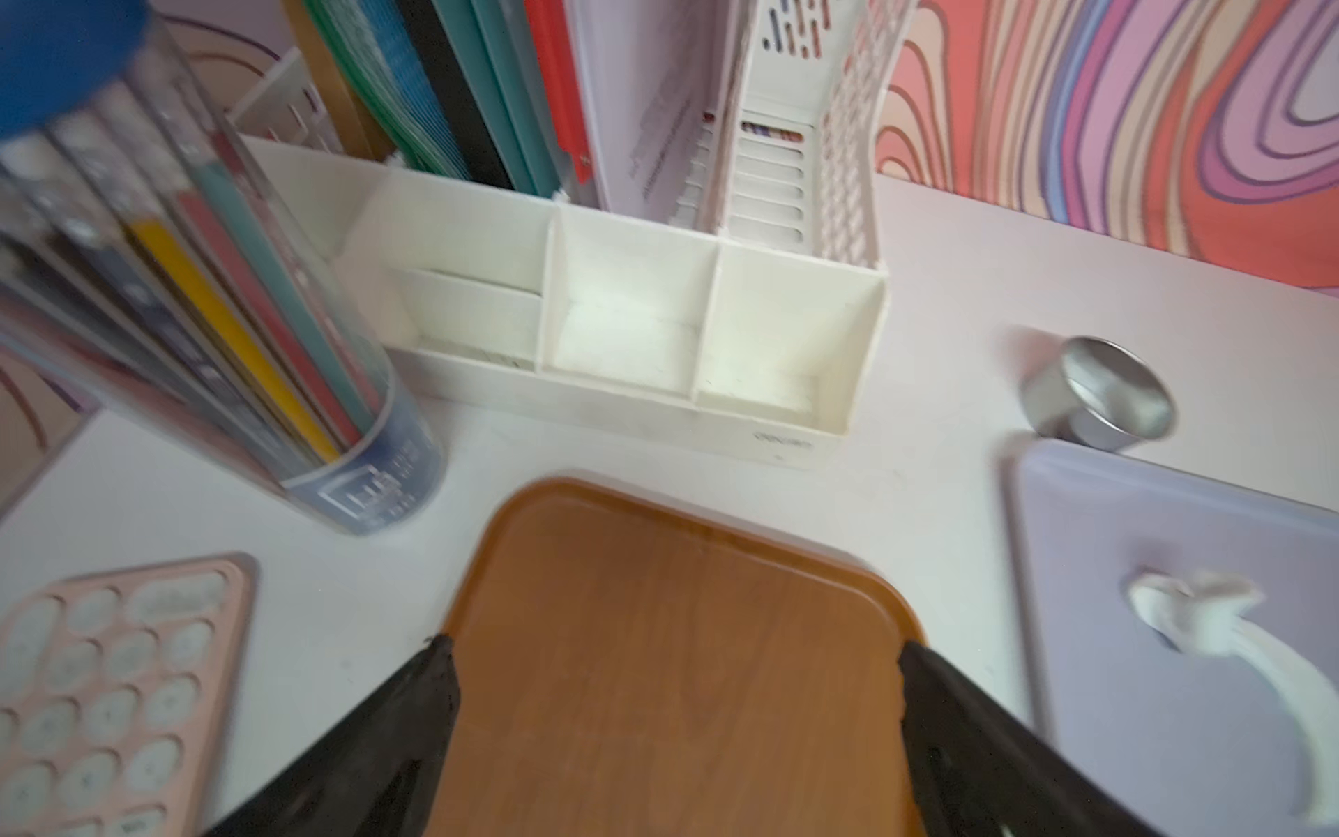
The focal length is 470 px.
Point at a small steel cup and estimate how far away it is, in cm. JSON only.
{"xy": [1102, 395], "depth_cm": 29.0}
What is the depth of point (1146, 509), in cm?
28.9
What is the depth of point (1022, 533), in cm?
26.7
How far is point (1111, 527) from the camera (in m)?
0.280
